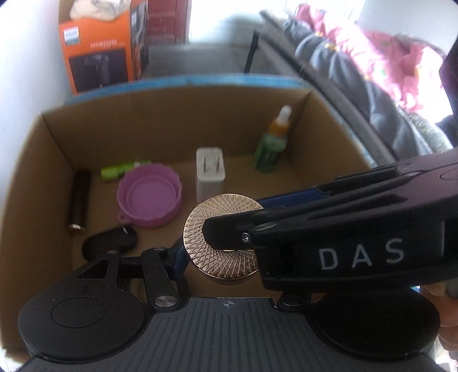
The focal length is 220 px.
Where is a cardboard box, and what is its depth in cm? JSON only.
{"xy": [104, 53], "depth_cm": 80.1}
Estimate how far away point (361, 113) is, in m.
0.43
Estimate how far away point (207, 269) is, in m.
0.11
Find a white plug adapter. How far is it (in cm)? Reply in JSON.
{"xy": [210, 173], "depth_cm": 21.8}
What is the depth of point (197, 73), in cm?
124.9
